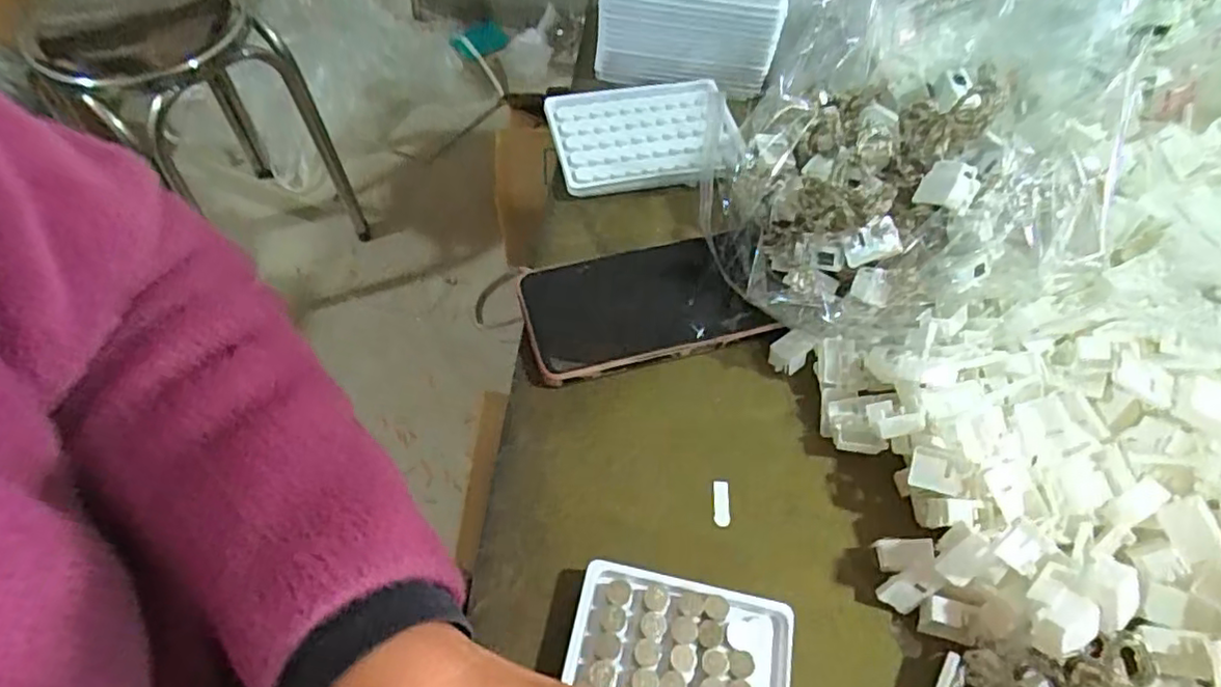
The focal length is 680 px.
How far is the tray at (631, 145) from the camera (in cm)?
48.0
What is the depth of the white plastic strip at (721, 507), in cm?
34.6
